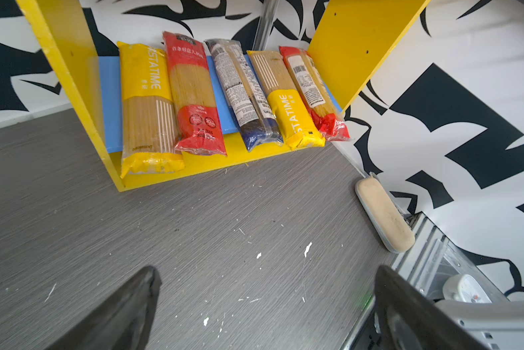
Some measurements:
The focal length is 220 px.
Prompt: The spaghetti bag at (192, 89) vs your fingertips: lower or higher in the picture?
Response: higher

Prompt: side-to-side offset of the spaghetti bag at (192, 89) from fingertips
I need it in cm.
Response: left: 12.1

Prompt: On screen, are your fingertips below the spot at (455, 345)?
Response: no

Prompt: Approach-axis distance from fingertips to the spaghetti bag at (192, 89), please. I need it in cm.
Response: 33.7

